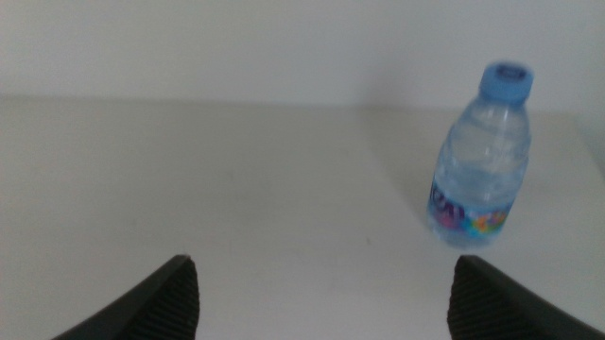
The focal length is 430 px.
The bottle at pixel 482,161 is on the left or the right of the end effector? right
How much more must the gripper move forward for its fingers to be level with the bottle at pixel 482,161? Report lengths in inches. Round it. 7
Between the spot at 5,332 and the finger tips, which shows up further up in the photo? the finger tips
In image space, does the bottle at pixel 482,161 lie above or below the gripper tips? above
